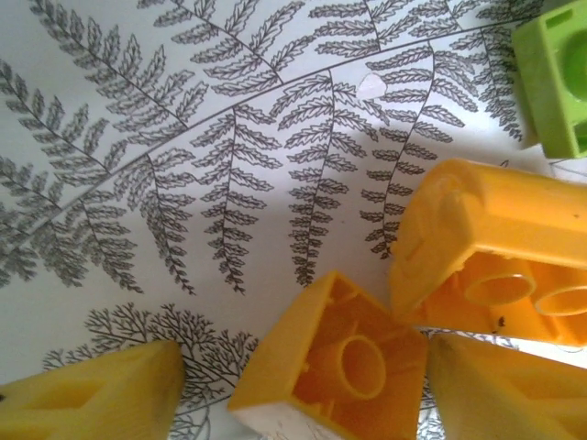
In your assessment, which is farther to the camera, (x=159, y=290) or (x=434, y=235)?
(x=159, y=290)

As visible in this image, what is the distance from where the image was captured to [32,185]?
8.4cm

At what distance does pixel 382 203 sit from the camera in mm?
91

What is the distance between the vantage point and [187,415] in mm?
96

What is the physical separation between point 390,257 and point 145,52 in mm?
77

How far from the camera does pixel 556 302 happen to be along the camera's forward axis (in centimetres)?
7.3

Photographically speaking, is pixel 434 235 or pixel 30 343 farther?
pixel 30 343

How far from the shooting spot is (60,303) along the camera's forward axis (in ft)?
0.29

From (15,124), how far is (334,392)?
9.2 centimetres

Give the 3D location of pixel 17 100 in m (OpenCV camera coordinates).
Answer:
(-0.063, -0.027, 0.080)

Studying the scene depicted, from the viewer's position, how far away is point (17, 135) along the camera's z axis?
8.2cm

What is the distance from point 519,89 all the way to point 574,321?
0.186 ft

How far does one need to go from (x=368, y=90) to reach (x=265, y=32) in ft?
0.09

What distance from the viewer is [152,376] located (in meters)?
0.08

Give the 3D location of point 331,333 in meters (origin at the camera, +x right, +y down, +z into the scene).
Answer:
(0.008, 0.025, 0.079)

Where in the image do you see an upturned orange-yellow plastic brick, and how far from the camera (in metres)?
(339, 367), 0.071 metres

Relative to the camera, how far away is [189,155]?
85 mm

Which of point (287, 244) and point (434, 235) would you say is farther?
point (287, 244)
